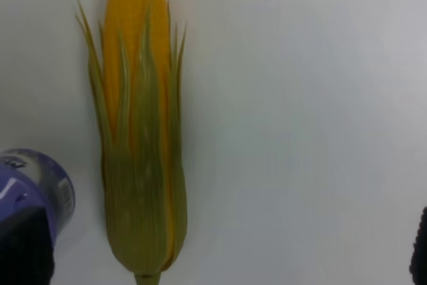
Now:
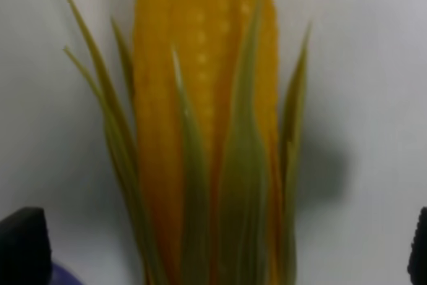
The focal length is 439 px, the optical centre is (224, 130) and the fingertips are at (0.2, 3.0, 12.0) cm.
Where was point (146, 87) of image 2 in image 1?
[107, 38]
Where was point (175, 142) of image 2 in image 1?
[117, 61]
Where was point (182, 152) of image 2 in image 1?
[119, 65]
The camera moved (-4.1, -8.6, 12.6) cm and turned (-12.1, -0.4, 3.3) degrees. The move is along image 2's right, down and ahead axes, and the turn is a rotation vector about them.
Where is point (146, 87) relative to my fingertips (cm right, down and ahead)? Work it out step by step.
Same point in image 1: (107, 38)
Lens distortion: small
Corrected for the turn = (107, 38) rotated by (12.1, 0.4, -3.3) degrees = (94, -57)
Disparity in y = -57 - 87 = -144 px
Pixels from centre = -57 - 130 = -187 px
Depth = (focal length * move down - pixels from centre * move ahead) / disparity = (439 * (-8.6) - (-187) * 12.6) / (-144) = (-3775.4 - (-2356.2)) / (-144) = -1419.2 / (-144) = 9.9 cm
Right of the camera = (x - centre x) * depth / focal length = (146 - 224) * 9.9 / 439 = -1.8 cm
Down from the camera = (y - centre y) * depth / focal length = (87 - 130) * 9.9 / 439 = -1.0 cm
From the fingertips = (right, down, depth) - fingertips = (-1.8, -1.0, 9.9) - (0.2, 3.0, 12.0) = (-2.0, -4.0, -2.1) cm
Is that point where the fingertips would close? no
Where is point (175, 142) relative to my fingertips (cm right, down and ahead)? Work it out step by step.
Same point in image 1: (117, 61)
Lens distortion: small
Corrected for the turn = (117, 61) rotated by (12.1, 0.4, -3.3) degrees = (108, -32)
Disparity in y = -32 - 142 = -174 px
Pixels from centre = -32 - 130 = -162 px
Depth = (focal length * move down - pixels from centre * move ahead) / disparity = (439 * (-8.6) - (-162) * 12.6) / (-174) = (-3775.4 - (-2041.2)) / (-174) = -1734.2 / (-174) = 10.0 cm
Right of the camera = (x - centre x) * depth / focal length = (175 - 224) * 10.0 / 439 = -1.1 cm
Down from the camera = (y - centre y) * depth / focal length = (142 - 130) * 10.0 / 439 = 0.3 cm
From the fingertips = (right, down, depth) - fingertips = (-1.1, 0.3, 10.0) - (0.2, 3.0, 12.0) = (-1.3, -2.7, -2.0) cm
Is that point where the fingertips would close? no
